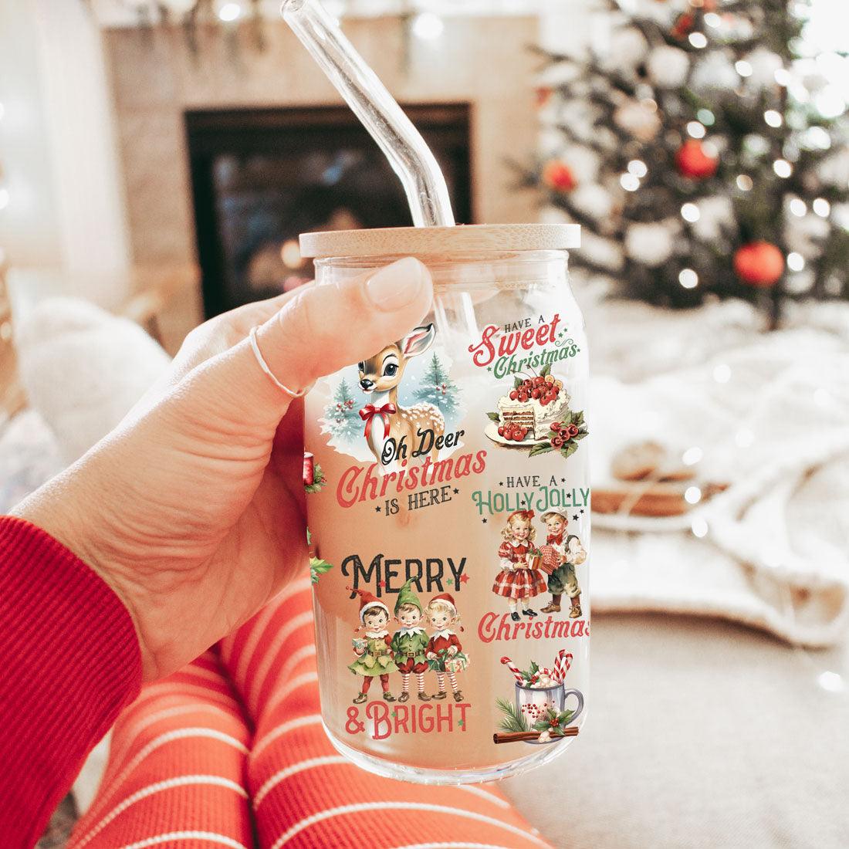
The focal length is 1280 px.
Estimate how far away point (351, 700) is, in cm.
35.1
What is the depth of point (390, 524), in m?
0.341
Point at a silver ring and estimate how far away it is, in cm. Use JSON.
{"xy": [268, 371], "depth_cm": 36.0}
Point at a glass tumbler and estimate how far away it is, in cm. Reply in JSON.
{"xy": [453, 509], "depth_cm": 34.1}
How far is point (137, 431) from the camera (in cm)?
37.6
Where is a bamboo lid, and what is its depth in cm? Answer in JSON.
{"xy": [443, 239], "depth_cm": 32.5}
